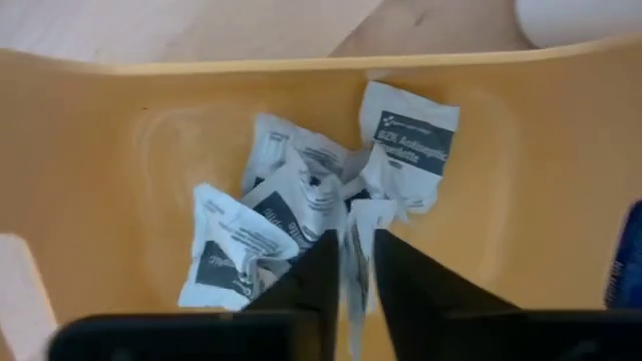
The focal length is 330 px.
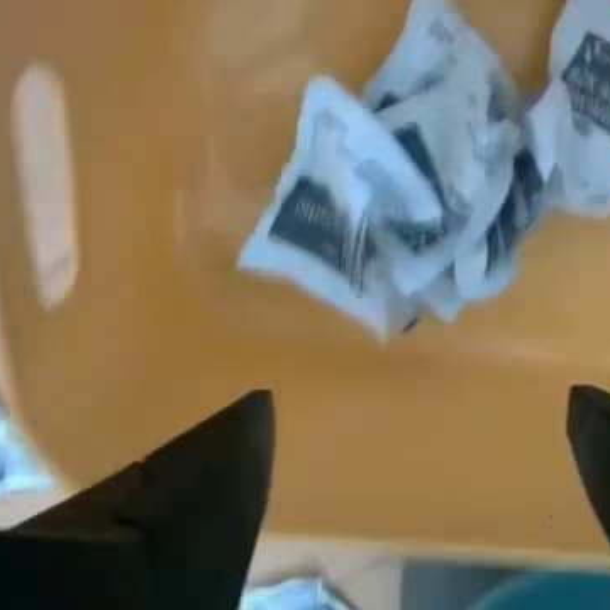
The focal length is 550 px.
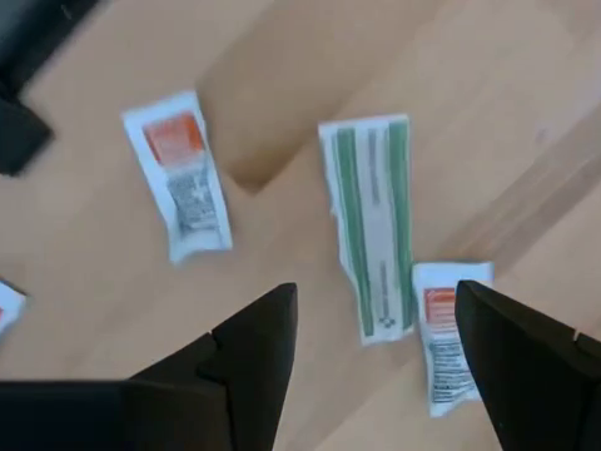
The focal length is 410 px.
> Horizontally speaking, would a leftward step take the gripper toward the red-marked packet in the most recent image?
nope
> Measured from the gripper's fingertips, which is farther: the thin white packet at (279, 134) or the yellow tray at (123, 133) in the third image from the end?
the yellow tray
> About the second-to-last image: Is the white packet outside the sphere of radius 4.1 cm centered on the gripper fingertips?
yep
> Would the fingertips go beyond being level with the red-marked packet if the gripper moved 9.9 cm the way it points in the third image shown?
yep
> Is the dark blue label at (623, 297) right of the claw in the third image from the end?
yep
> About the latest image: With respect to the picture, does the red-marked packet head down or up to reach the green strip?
up
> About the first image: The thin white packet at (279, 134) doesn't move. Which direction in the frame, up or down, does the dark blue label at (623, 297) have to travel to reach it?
up
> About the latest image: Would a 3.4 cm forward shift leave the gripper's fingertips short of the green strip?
yep
